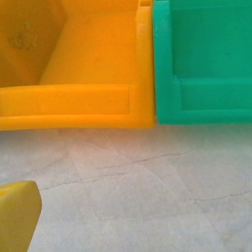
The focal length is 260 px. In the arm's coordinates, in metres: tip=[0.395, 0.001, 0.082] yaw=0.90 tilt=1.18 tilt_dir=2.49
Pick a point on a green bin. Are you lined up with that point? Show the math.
Green bin: pixel (251, 37)
Where the gripper would land if lowered straight down: (174, 238)
Gap right in the picture ~ 0.080 m
Gap up in the picture ~ 0.172 m
Picture right, in the arm's axes = (cos(yaw), sin(yaw)) = (cos(0.90), sin(0.90)) = (0.622, 0.783)
Picture up, in the arm's axes = (-sin(yaw), cos(yaw)) = (-0.783, 0.622)
Move = gap right * picture right + gap up * picture up = 0.080 * (0.622, 0.783) + 0.172 * (-0.783, 0.622) = (-0.085, 0.170) m
New position = tip + move = (0.395, 0.001) + (-0.085, 0.170) = (0.310, 0.171) m
Distance to move = sqrt((-0.085)**2 + 0.170**2) = 0.190 m
Lined up (within 0.02 m)? 0.190 >= 0.02, so no
